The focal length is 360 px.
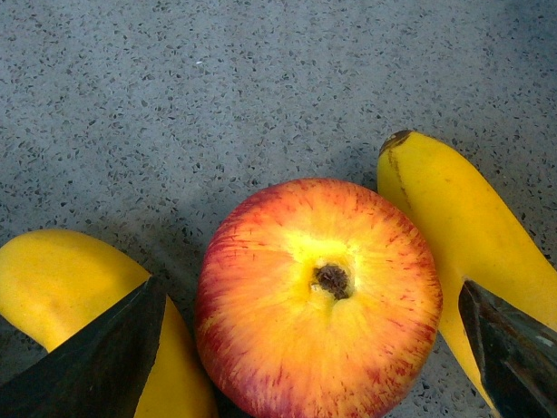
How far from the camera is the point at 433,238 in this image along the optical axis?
11.7 cm

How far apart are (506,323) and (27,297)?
0.423 feet

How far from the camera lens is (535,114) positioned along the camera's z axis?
17.8 cm

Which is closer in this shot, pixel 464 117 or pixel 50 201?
pixel 50 201

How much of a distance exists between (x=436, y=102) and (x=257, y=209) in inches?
5.12

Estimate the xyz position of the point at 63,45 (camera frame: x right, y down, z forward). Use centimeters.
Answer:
(-11.3, -8.6, 18.9)

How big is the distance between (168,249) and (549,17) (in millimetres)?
239

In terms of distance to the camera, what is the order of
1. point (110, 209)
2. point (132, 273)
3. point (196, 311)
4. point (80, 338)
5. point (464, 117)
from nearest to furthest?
1. point (80, 338)
2. point (196, 311)
3. point (132, 273)
4. point (110, 209)
5. point (464, 117)

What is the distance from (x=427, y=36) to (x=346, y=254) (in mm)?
164

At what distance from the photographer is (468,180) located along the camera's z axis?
122 millimetres

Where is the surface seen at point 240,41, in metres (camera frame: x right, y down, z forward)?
(-0.020, -0.089, 0.192)

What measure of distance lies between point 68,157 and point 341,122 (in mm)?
126

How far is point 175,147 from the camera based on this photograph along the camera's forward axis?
165 mm

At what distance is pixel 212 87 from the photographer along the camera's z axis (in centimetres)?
17.9

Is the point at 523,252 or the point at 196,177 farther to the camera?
the point at 196,177

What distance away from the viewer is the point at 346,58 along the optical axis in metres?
0.188

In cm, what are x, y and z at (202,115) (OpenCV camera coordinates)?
(-3.6, -4.4, 17.3)

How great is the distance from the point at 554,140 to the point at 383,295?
0.486 feet

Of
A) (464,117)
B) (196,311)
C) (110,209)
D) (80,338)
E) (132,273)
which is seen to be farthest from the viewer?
(464,117)

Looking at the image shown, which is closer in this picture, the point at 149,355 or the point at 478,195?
the point at 149,355

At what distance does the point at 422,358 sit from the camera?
0.273 feet

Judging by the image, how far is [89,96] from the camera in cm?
17.6

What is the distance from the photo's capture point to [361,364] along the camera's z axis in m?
0.079
